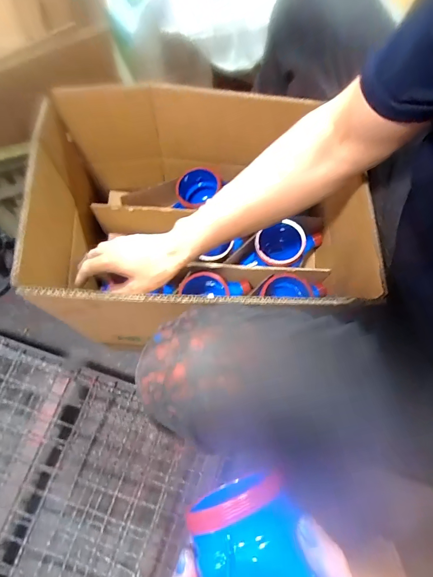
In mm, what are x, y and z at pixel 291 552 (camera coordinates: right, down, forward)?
(49, 172, 224)

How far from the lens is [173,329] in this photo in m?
0.285

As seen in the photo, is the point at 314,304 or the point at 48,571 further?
the point at 48,571

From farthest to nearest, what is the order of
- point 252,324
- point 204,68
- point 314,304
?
1. point 204,68
2. point 314,304
3. point 252,324

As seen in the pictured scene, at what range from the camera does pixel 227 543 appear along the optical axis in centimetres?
21.7

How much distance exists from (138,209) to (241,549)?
472 mm

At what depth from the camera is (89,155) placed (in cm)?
56.9

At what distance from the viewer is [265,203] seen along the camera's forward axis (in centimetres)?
38.3

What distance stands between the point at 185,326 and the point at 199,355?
31 mm

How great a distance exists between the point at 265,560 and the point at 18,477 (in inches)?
19.83

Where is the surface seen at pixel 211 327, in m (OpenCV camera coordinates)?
(-0.004, 0.032, 0.281)

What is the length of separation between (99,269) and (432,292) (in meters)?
0.364

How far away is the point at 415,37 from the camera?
0.822 ft

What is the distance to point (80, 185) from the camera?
55.9 cm

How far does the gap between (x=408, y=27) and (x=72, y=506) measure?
0.717 m

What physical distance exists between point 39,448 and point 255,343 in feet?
1.589

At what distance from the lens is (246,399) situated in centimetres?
26.4

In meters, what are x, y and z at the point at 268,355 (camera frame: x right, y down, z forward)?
(0.041, 0.053, 0.270)

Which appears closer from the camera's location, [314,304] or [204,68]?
[314,304]

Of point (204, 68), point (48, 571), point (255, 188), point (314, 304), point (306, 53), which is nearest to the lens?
point (314, 304)

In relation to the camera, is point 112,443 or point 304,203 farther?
point 112,443

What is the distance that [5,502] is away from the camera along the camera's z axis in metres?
0.540

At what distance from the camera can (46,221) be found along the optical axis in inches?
19.45
